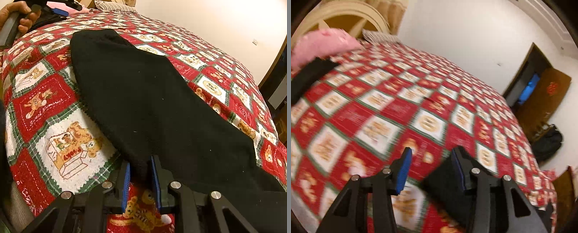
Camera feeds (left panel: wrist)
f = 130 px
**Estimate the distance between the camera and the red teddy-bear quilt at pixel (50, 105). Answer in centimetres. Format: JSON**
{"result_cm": 14.2}

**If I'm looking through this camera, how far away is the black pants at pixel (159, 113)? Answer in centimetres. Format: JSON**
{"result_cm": 15.1}

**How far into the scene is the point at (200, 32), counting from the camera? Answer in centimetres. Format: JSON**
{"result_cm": 175.6}

